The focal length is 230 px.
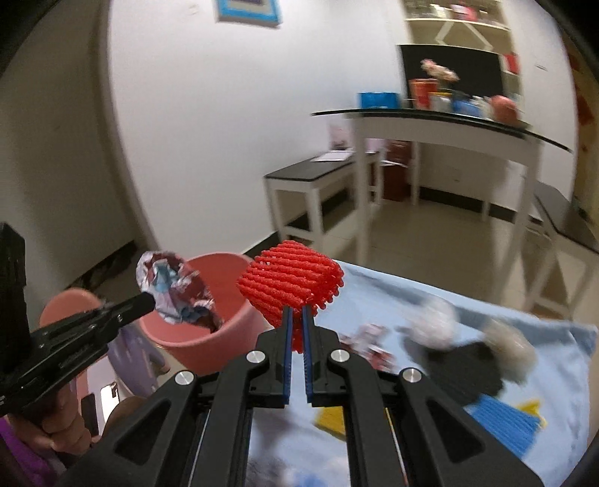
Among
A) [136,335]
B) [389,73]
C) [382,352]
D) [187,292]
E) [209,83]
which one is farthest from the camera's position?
[389,73]

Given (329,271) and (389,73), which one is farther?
(389,73)

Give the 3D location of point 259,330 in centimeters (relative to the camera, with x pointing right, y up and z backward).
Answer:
(-6.3, -12.2, -35.6)

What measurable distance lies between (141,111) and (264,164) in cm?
69.3

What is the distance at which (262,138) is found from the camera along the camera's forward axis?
3.529ft

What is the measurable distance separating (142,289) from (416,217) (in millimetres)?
1646

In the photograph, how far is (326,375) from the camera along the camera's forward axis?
0.074m

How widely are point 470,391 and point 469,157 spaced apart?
1.787 m

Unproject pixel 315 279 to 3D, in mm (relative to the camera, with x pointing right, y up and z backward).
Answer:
(11, -16, -146)

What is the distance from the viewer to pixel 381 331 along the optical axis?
23.4cm

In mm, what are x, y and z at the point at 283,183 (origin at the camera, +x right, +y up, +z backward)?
(-69, 348, -1096)

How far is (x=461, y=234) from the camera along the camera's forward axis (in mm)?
1226

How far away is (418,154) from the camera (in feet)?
4.651

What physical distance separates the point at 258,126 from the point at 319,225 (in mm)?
602

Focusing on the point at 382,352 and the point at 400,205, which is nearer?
the point at 382,352

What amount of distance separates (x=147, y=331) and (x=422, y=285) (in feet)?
1.352

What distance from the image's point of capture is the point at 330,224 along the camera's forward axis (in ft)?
5.105

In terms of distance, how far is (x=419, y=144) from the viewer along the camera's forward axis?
1.478 metres

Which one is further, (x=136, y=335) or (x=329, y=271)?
(x=136, y=335)

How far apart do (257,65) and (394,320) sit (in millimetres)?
1264

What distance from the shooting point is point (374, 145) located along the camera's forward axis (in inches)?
56.74

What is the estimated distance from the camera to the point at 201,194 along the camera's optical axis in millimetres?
915

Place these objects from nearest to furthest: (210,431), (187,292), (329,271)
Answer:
1. (210,431)
2. (329,271)
3. (187,292)
